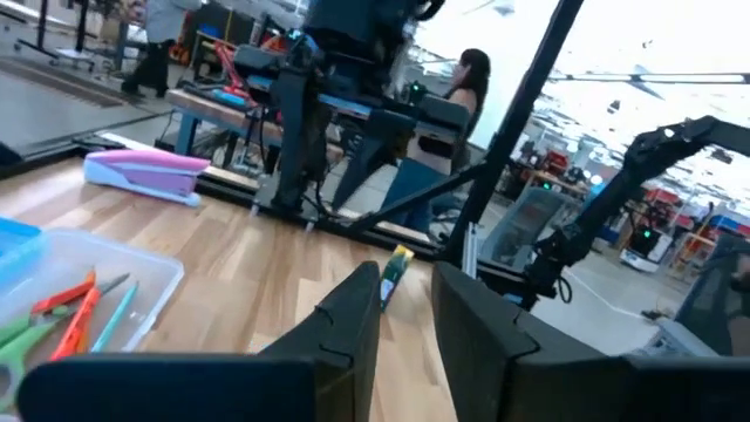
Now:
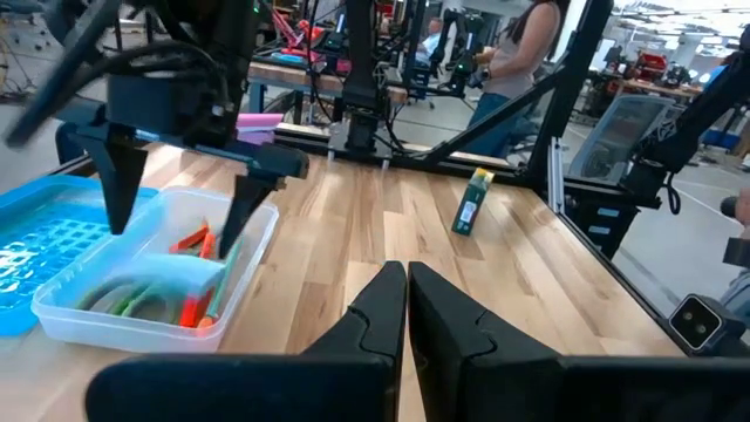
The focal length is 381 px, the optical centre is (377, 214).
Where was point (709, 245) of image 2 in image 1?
[593, 327]
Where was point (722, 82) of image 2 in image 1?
[607, 197]
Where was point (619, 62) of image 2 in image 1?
[531, 154]
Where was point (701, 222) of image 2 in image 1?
[589, 307]
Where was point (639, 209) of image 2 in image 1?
[538, 297]
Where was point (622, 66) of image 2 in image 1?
[534, 158]
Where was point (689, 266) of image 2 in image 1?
hidden
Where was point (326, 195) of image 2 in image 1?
[241, 254]
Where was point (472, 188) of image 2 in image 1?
[391, 267]
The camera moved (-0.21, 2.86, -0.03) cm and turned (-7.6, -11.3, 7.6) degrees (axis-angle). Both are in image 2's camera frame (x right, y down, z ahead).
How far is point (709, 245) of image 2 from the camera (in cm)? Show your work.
Match in image 1: (593, 327)
Lens distortion: small
With the camera's turn undone = (593, 327) rotated by (7.6, 11.3, -7.6) degrees = (710, 248)
Parallax in y = 248 - 245 = 3 px, too small to triangulate
Depth ≈ 265.8 cm
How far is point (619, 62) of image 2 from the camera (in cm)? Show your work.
Match in image 1: (531, 154)
Lens distortion: small
With the camera's turn undone = (531, 154) rotated by (7.6, 11.3, -7.6) degrees = (620, 62)
Parallax in x = 620 - 619 = 1 px, too small to triangulate
Depth ≈ 403.9 cm
